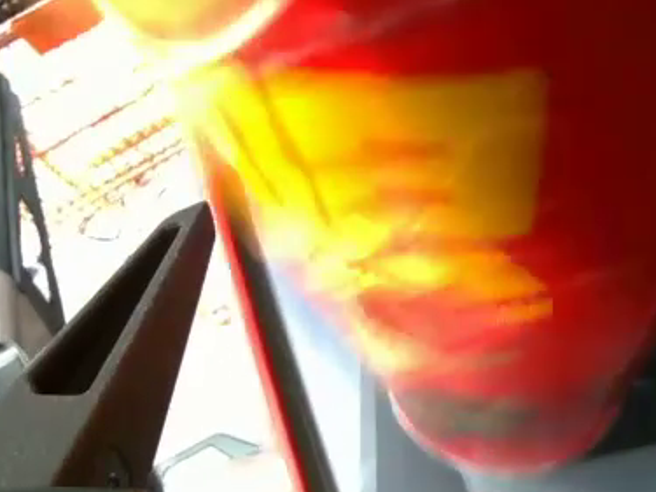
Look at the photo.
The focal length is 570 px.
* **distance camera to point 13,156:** 42 centimetres.
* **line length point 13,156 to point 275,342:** 32 centimetres.
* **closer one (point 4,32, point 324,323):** Point 324,323.
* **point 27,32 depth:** 60 centimetres.
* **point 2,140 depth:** 43 centimetres.
